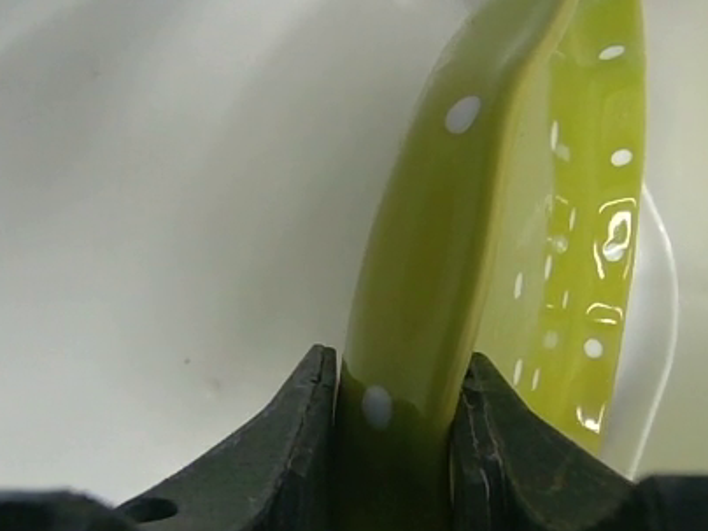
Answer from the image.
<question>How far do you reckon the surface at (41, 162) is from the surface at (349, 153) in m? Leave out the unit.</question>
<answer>0.089</answer>
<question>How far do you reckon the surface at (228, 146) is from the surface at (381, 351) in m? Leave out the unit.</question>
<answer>0.128</answer>
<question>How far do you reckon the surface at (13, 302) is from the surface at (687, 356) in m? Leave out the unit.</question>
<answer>0.225</answer>
